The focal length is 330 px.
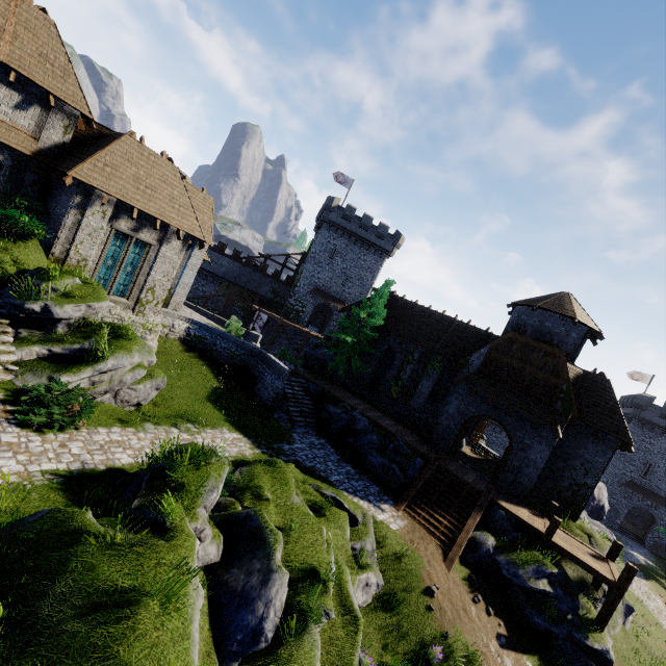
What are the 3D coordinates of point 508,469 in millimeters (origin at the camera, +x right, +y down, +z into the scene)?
(10367, 8090, 19688)

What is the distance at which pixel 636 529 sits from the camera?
45.1 meters

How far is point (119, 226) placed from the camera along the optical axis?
1706cm

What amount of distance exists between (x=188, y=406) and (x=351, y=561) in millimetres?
10415

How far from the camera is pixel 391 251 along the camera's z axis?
45562mm

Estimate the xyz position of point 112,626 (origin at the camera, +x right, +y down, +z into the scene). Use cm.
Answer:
(-329, 439, 498)

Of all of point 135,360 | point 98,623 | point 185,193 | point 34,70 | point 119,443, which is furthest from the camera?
point 185,193

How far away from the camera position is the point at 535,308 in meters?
23.2

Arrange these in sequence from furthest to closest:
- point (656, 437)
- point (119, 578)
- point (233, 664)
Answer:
point (656, 437)
point (233, 664)
point (119, 578)

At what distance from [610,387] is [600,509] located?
11.1 metres

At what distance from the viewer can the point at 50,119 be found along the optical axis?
1578cm

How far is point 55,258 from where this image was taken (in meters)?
15.8

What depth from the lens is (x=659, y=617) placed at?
907 inches

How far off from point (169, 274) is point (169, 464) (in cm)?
1453

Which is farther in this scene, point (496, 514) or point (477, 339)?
point (477, 339)

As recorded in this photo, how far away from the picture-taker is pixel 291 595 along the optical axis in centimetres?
893

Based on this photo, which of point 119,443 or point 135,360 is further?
point 135,360

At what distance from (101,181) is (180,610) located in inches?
695

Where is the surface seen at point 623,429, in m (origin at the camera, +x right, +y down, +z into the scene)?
(17.14, 5.67, 19.62)

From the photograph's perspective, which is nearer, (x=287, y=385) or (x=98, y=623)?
(x=98, y=623)

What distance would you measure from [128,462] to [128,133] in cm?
1643

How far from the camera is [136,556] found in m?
6.14

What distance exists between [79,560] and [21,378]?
26.4 feet
